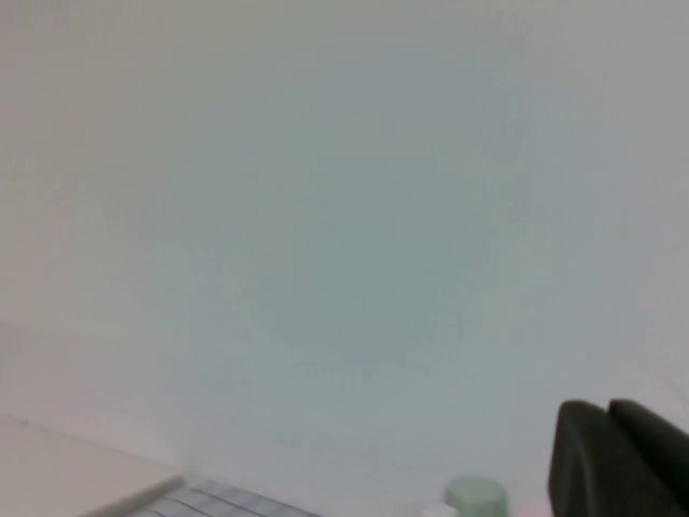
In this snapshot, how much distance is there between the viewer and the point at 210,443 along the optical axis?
82.3cm

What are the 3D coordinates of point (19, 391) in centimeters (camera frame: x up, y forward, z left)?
(-19.3, 101.1, 48.6)

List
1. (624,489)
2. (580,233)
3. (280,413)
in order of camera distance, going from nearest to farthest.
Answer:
(624,489) → (580,233) → (280,413)

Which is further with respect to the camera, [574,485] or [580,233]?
[580,233]

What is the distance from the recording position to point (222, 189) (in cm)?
74.5

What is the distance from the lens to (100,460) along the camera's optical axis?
90.4 cm

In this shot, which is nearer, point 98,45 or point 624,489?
point 624,489

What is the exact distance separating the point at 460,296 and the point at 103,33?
536 millimetres

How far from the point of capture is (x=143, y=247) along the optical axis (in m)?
0.828

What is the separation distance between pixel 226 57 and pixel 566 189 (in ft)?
1.268

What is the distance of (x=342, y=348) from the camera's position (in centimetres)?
70.0

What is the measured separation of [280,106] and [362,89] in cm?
9.9

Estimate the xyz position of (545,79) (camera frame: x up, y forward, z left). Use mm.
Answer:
(156, 546, -174)

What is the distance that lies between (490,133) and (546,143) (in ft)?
0.163

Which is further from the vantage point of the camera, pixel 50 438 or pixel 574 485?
pixel 50 438

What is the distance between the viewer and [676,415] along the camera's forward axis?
21.14 inches

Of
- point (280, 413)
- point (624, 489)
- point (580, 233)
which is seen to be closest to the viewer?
point (624, 489)

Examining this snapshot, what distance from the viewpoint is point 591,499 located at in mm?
84

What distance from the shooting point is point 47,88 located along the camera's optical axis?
0.866m

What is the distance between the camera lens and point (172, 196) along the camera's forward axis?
787mm

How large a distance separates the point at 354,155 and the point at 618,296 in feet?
0.907

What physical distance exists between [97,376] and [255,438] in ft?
0.896

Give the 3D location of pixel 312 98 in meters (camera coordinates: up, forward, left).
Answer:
(0.172, 0.664, 0.024)
